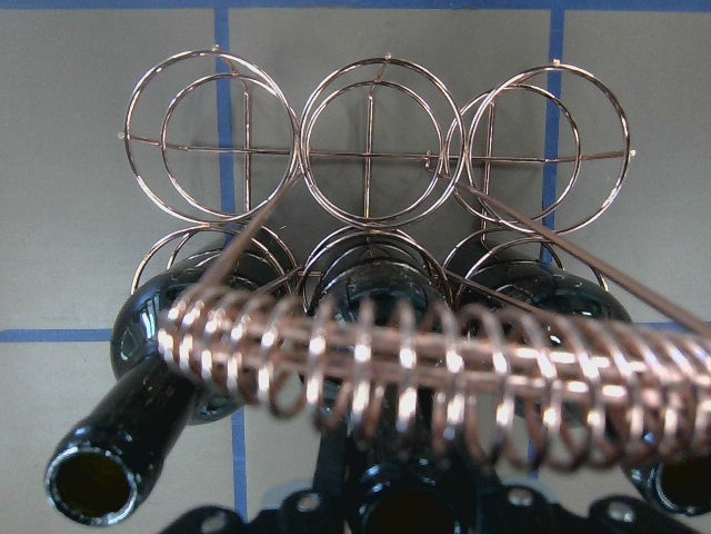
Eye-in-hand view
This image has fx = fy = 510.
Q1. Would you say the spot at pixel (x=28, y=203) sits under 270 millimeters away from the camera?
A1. no

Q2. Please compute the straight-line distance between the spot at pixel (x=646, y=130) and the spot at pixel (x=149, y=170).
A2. approximately 365 millimeters

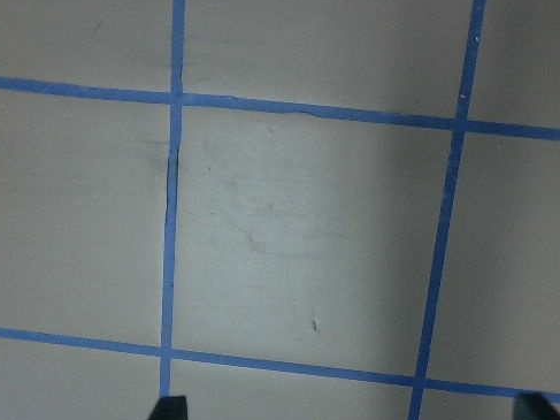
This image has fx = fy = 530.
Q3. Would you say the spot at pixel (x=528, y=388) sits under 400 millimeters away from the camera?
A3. no

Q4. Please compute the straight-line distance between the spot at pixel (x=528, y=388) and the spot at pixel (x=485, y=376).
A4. approximately 41 millimeters

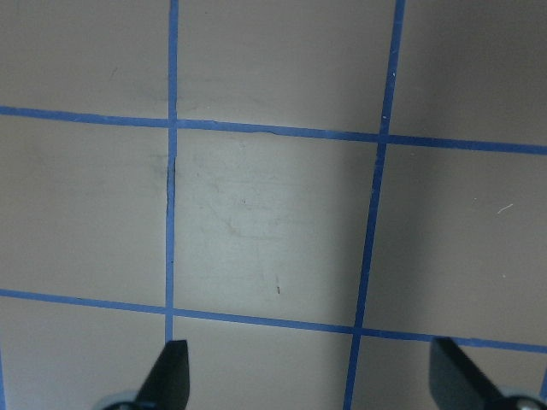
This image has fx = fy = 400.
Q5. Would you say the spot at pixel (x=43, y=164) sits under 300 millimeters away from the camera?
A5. no

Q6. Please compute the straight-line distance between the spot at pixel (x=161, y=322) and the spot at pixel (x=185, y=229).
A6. approximately 132 millimeters

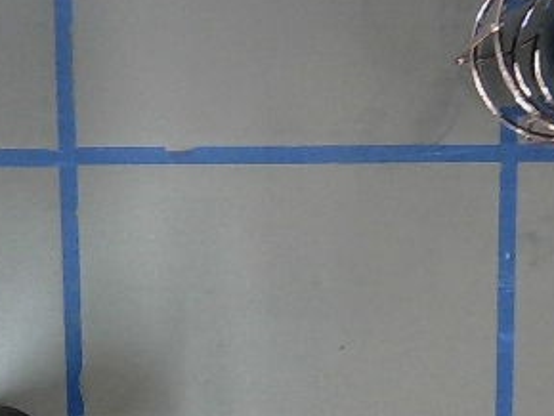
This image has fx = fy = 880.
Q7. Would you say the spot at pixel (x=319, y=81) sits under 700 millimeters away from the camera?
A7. yes

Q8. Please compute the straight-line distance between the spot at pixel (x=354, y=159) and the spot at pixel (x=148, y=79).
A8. approximately 122 millimeters

